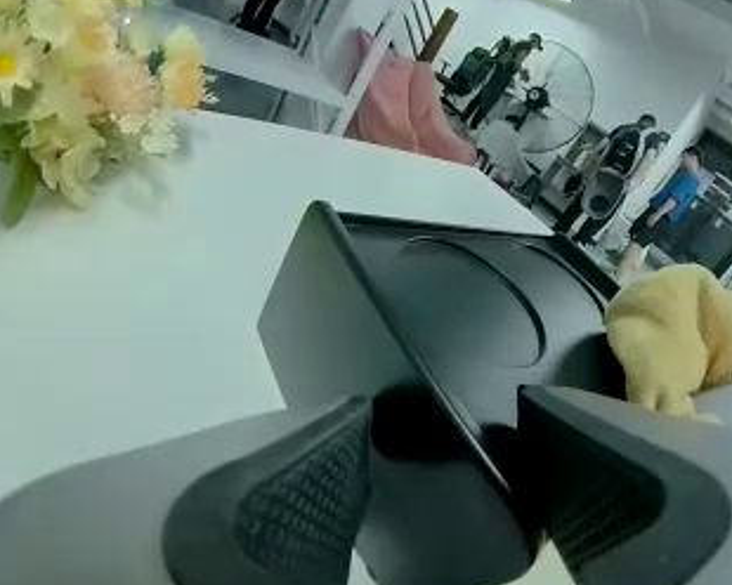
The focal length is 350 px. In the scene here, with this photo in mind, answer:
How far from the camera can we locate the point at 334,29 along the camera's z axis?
4.685 feet

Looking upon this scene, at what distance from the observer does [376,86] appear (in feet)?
5.313

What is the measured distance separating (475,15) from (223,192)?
570.8 cm

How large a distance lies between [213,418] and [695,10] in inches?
166.57

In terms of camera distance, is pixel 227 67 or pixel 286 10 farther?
pixel 286 10

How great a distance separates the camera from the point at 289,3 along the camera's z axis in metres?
3.314

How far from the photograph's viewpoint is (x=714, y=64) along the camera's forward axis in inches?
91.35

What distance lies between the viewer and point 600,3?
9.582ft

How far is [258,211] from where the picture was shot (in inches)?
10.02

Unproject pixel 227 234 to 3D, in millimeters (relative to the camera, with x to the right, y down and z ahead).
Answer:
(-88, -34, 222)

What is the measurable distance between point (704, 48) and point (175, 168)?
16.870 ft

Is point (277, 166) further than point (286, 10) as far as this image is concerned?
No

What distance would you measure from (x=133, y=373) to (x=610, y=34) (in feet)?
17.179

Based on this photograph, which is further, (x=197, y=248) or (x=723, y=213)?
(x=723, y=213)

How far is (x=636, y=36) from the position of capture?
2.793 metres

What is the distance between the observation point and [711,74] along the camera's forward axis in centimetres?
238.1

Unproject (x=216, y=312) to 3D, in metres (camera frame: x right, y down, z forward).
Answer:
(-0.076, 0.011, 0.181)
